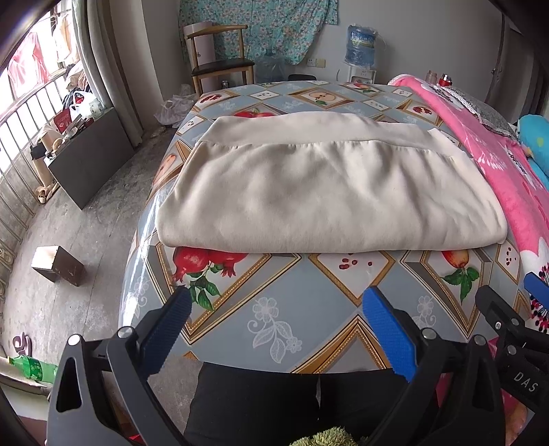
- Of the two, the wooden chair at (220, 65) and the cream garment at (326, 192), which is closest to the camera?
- The cream garment.
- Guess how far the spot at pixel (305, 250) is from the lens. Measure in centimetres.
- ~18.9 cm.
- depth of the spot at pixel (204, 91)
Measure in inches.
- ~56.2 in.
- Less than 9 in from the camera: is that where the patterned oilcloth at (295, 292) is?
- Yes.
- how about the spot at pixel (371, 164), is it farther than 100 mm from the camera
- Yes.
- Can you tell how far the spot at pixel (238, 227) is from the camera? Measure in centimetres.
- ~18.9 cm.
